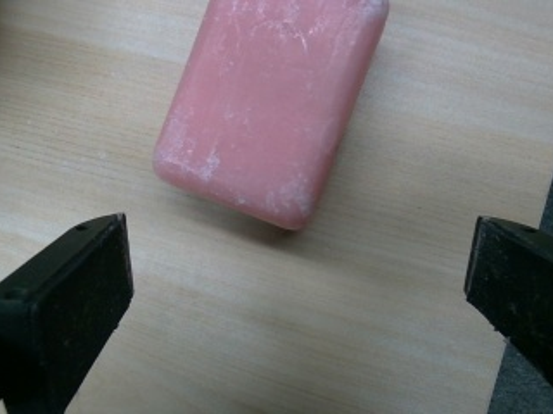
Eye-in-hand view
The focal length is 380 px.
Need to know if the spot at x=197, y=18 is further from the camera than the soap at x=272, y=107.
Yep
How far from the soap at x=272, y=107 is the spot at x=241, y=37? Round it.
0.02 m
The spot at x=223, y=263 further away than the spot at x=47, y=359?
Yep
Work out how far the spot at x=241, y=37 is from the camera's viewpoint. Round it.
0.11 m
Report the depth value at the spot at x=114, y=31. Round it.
0.14 m
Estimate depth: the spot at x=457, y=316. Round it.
0.13 m
